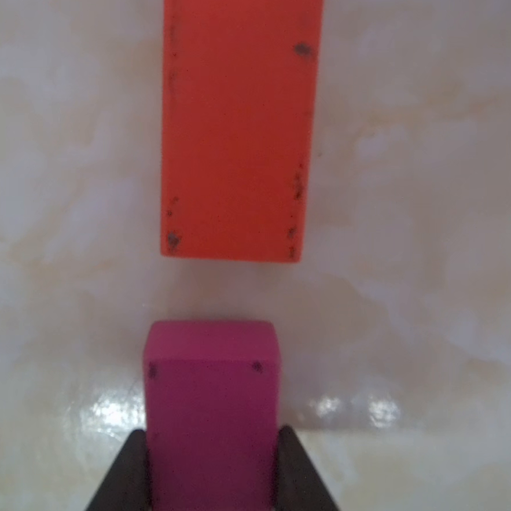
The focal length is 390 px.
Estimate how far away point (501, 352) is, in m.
0.097
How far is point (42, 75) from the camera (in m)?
0.090
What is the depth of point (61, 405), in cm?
10.6
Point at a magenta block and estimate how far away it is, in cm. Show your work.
Position in the image: (211, 362)
Endpoints: (148, 448), (275, 448)
Apparent size = 275 - 148 = 127 px
Actual size ≈ 2.8 cm
Distance = focal length × actual size / apparent size = 390 × 2.8 / 127 = 8.6 cm
